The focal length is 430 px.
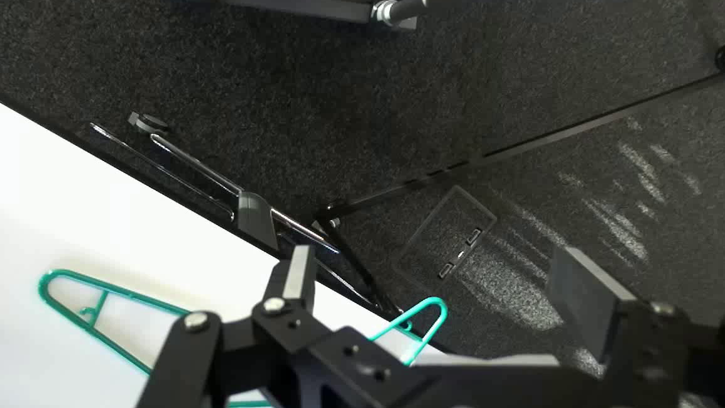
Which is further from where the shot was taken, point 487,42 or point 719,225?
point 719,225

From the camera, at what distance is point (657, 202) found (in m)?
1.617

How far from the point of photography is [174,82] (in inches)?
42.52

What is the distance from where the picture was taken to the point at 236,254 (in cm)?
48.2

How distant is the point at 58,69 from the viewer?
1.006 meters

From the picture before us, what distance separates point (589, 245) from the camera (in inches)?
62.86

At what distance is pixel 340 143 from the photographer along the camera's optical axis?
48.87 inches

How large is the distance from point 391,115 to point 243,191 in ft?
1.567

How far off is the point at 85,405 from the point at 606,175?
5.221 feet

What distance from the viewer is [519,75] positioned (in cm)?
132.5

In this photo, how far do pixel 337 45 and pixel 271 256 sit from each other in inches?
32.51

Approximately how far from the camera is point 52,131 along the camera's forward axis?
15.96 inches

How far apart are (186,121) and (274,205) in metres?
0.327

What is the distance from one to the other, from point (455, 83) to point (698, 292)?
142.1 centimetres

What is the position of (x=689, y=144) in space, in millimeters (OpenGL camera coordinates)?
(1154, 211, -1575)

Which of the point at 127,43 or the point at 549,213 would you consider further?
the point at 549,213

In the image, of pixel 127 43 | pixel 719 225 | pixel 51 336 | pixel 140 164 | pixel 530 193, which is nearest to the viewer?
pixel 51 336

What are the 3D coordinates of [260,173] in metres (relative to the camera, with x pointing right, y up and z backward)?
(-0.289, 0.087, -1.206)

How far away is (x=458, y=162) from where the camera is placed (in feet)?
4.462

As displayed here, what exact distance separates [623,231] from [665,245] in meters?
0.224

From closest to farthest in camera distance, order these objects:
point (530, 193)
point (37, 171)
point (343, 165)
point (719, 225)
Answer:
point (37, 171) → point (343, 165) → point (530, 193) → point (719, 225)

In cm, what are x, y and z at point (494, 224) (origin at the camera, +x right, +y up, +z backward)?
(44.0, -7.0, -146.4)
